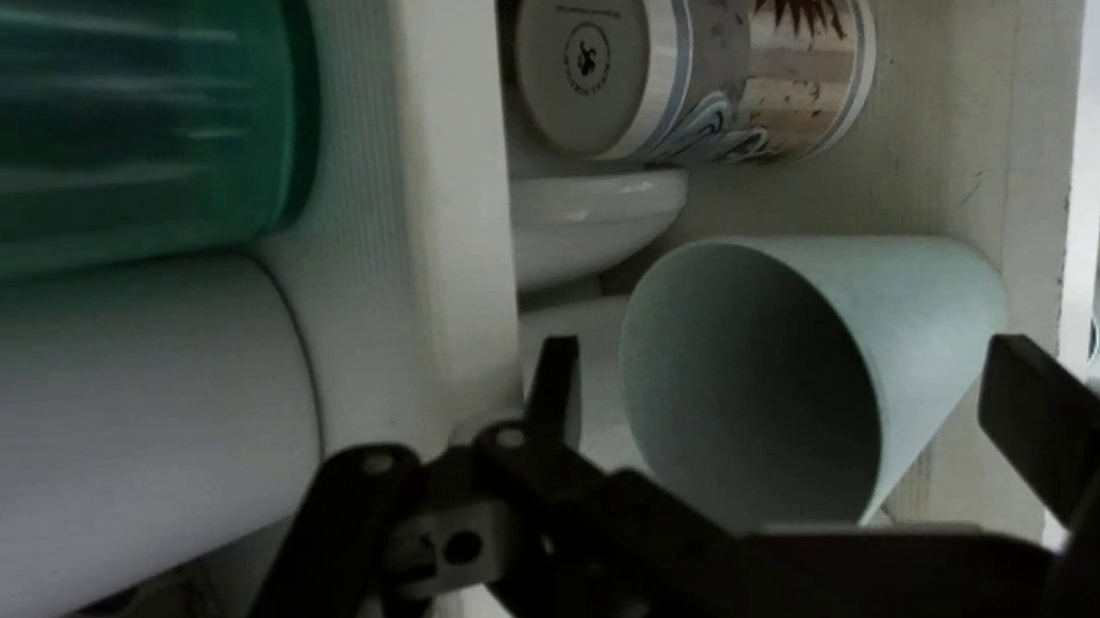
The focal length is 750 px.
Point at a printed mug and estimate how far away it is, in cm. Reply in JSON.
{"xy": [697, 53], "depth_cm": 23.1}
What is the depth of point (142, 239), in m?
0.144
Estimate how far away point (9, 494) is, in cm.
13.9
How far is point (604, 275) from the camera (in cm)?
42.1
